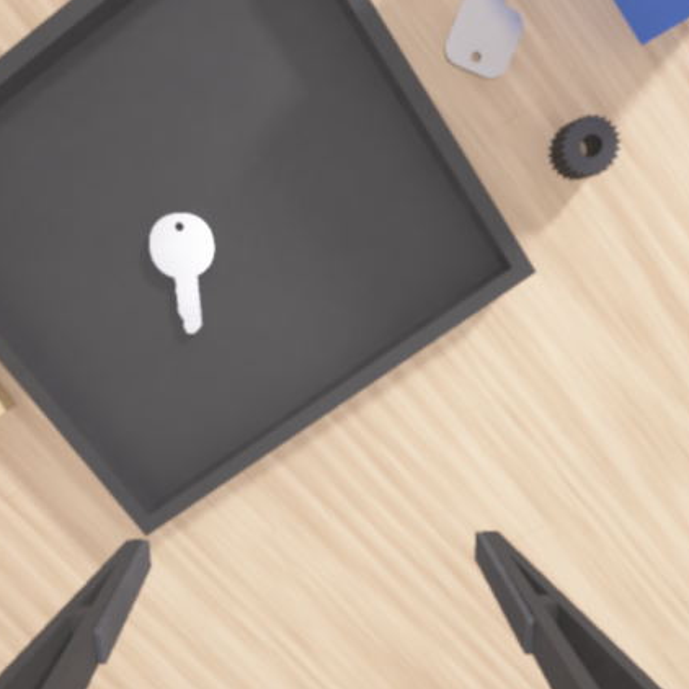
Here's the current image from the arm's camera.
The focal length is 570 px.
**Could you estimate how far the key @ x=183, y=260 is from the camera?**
8.8 in

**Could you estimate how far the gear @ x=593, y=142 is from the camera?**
9.0 in

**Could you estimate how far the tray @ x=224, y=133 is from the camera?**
8.6 in

